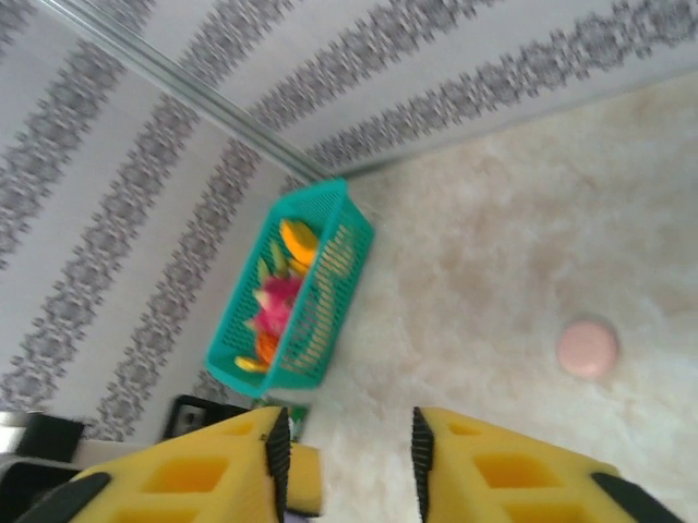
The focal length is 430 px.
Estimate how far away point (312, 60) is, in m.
0.609
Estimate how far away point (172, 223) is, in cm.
75.2
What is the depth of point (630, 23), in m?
0.405
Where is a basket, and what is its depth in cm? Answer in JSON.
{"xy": [323, 206], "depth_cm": 76.2}
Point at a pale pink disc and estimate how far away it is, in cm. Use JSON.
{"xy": [587, 345], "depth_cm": 36.5}
